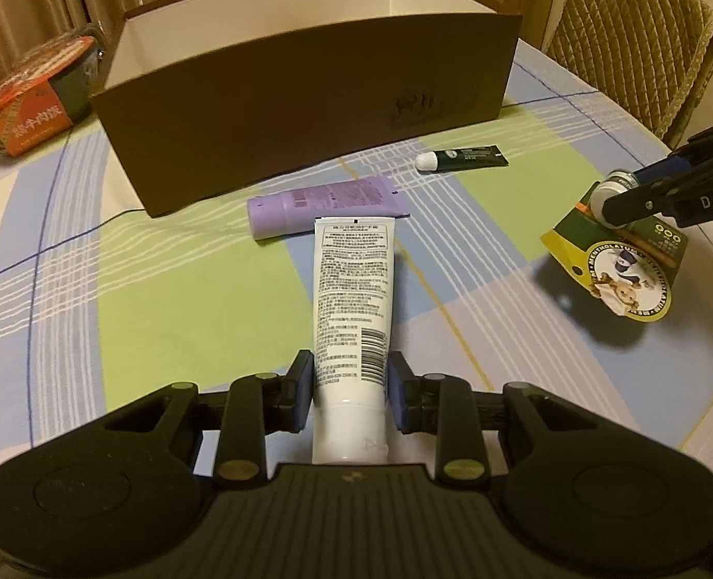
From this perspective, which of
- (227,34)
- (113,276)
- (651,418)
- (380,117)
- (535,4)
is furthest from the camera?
(535,4)

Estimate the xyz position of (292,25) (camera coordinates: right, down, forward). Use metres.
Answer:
(-0.080, -0.328, 0.393)

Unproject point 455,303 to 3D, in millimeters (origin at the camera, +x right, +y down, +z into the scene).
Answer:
(61, 9, 233)

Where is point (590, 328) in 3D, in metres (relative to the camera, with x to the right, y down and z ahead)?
(0.155, 0.028, 0.221)

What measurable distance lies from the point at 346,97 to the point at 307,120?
0.111 feet

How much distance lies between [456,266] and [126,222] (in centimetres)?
25.8

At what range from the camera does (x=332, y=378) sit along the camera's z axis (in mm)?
142

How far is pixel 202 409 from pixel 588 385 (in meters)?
0.213

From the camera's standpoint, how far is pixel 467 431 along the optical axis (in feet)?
0.248

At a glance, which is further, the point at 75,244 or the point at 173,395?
the point at 75,244

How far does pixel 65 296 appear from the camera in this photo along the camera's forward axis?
234 mm

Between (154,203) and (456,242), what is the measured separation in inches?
8.97

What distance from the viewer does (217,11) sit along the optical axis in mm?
339

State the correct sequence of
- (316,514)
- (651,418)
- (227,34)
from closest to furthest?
1. (316,514)
2. (651,418)
3. (227,34)

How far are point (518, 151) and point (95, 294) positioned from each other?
1.222 feet

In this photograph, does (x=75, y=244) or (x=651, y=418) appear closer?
(x=651, y=418)

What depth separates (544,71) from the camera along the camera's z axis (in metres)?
0.412

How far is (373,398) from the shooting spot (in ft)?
0.455

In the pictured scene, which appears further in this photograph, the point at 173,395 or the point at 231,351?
the point at 231,351

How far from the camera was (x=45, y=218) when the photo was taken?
0.278 meters

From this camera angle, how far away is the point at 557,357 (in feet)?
0.693

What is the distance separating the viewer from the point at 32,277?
24.2cm

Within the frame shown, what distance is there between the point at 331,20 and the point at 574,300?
433mm
